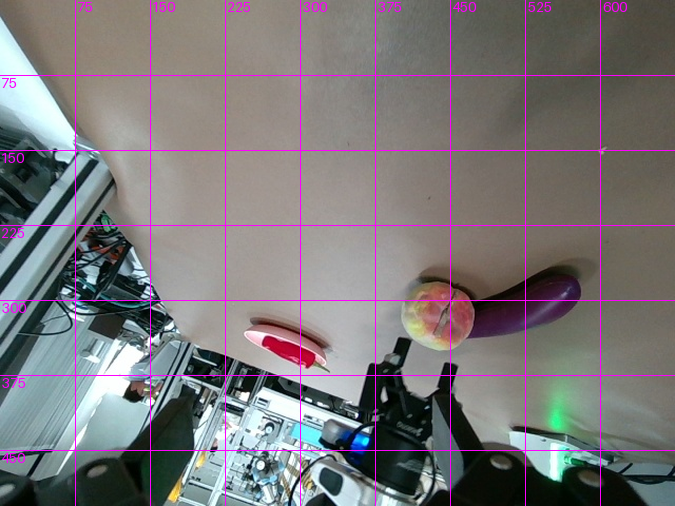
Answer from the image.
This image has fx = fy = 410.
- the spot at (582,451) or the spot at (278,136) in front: spot at (278,136)
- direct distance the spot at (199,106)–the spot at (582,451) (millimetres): 981
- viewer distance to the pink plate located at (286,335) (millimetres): 845
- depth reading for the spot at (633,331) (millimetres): 420
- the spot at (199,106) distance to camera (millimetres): 326
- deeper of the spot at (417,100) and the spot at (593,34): spot at (417,100)
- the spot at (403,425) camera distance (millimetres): 479
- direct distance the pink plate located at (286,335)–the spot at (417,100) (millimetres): 666
